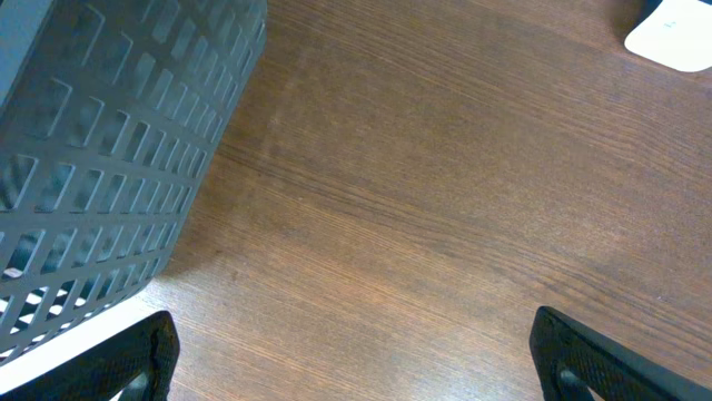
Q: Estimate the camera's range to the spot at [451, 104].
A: The spot at [451, 104] sits about 397 mm away.
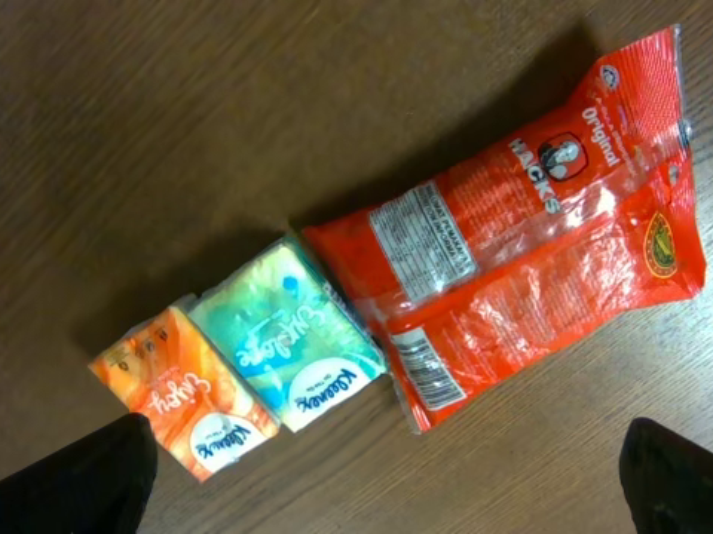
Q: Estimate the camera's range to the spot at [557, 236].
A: The spot at [557, 236] sits about 198 mm away.
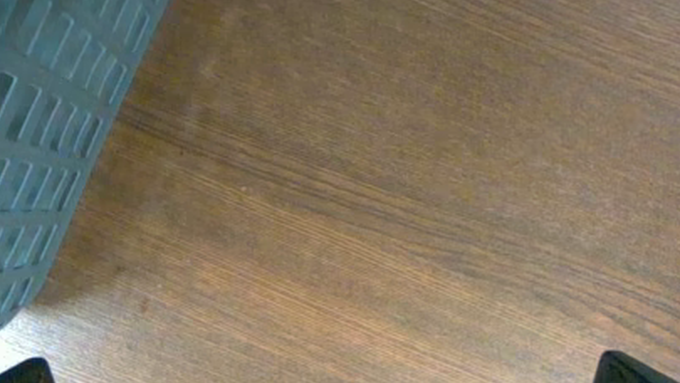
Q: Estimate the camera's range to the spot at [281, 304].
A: The spot at [281, 304] sits about 383 mm away.
